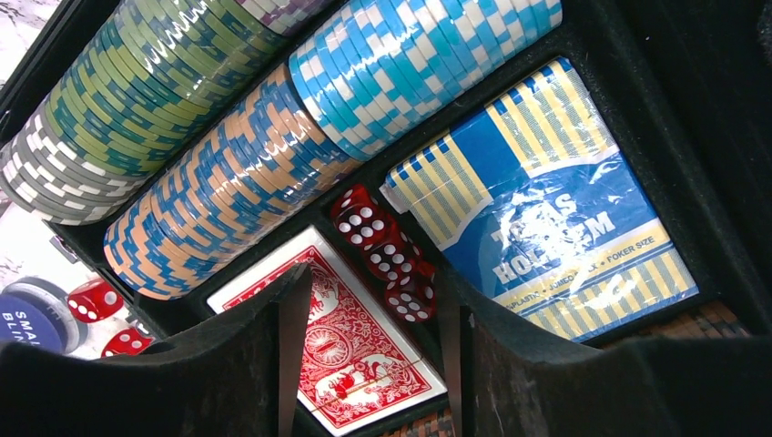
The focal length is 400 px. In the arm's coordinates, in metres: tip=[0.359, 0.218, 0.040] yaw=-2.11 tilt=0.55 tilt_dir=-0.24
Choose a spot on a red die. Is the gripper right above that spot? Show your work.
Red die: at (95, 302)
Where the gripper would land: (374, 270)
Gap right in the picture ≈ -0.146 m
Gap up in the picture ≈ -0.035 m
Picture right, in the arm's axes = (cos(yaw), sin(yaw)) = (cos(-2.11), sin(-2.11)) = (-0.513, -0.858)
Picture up, in the arm's axes = (-sin(yaw), cos(yaw)) = (0.858, -0.513)
Move = gap right × picture right + gap up × picture up = -0.146 × (-0.513, -0.858) + (-0.035) × (0.858, -0.513) = (0.045, 0.143) m
Target = tip + move = (0.359, 0.218) + (0.045, 0.143) = (0.404, 0.361) m
Length of the move = √(0.045² + 0.143²) = 0.150 m
Lined up (within 0.02 m)? 0.150 ≥ 0.02, so no
